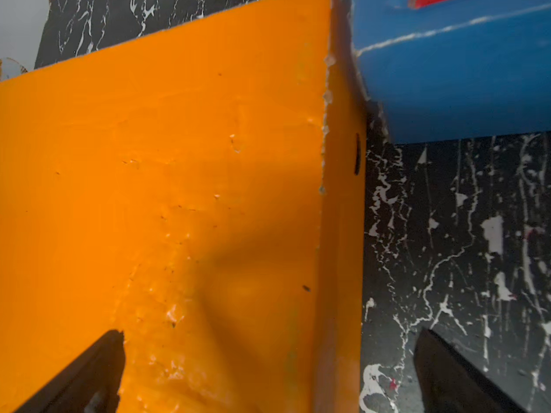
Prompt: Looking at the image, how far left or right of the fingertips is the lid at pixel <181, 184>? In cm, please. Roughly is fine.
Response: left: 4 cm

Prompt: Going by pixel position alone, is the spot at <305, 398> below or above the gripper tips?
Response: below

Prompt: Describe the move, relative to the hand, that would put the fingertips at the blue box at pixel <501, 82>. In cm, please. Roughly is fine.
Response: right: 9 cm, up: 7 cm and forward: 6 cm

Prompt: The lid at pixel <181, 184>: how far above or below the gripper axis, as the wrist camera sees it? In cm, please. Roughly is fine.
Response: up: 3 cm

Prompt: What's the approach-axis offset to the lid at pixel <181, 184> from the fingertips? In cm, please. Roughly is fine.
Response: approximately 5 cm

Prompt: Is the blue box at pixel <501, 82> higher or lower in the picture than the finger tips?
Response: higher

